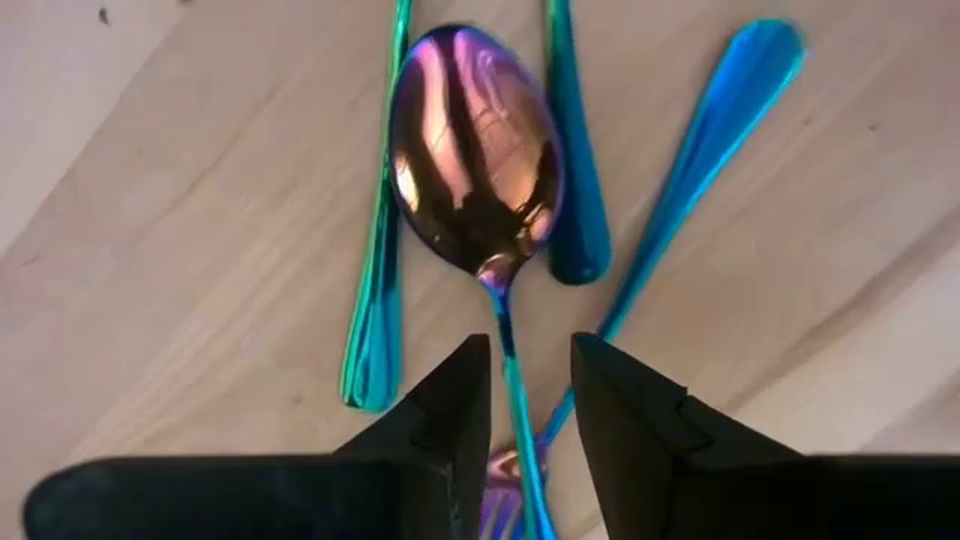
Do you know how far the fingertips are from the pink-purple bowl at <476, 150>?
It's 5.1 cm.
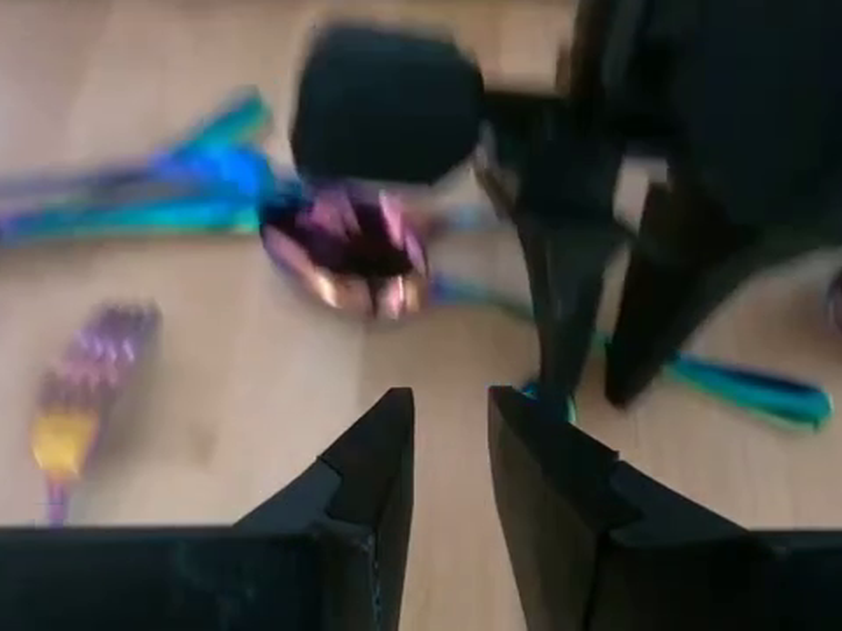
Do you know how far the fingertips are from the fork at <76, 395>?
It's 15.7 cm.
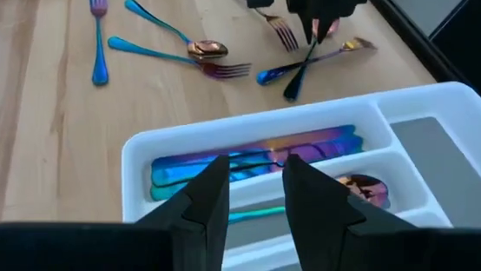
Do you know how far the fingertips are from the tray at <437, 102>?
It's 33.1 cm.
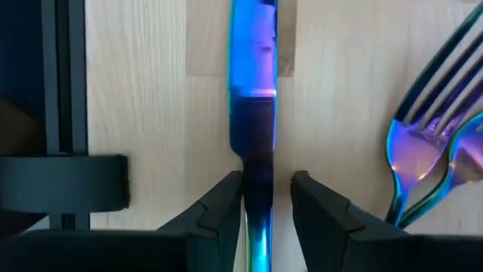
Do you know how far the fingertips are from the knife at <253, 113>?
It's 3.3 cm.
